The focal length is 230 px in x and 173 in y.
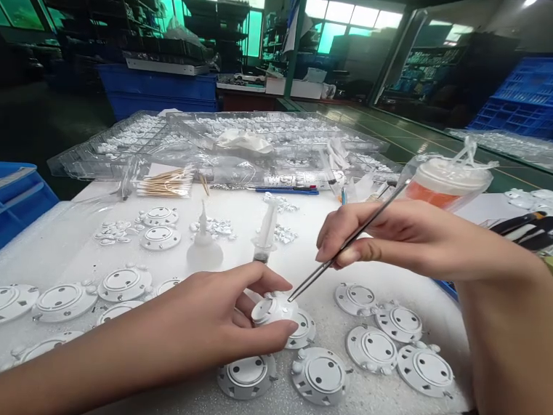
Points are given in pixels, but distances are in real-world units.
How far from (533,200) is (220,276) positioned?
66.6 cm

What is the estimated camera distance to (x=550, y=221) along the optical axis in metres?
0.242

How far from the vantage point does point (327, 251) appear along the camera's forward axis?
0.444 ft

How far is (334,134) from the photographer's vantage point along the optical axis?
674 mm

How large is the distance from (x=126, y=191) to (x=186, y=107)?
1.520 metres

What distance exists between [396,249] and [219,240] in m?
0.202

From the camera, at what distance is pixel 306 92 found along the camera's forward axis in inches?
64.39

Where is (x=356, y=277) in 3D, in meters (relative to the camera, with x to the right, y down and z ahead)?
(0.092, 0.108, 0.256)

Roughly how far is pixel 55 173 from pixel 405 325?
0.531m

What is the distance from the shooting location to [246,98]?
1720 mm

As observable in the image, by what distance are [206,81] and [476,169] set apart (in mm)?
1693

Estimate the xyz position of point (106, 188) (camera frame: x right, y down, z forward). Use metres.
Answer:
(-0.283, -0.041, 0.382)

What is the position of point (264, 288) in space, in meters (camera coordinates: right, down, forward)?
(-0.011, 0.094, 0.189)

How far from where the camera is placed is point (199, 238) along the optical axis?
0.667 ft

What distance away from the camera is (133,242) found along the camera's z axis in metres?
0.256

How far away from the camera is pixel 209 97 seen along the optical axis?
60.43 inches

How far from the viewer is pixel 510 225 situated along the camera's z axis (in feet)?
0.847
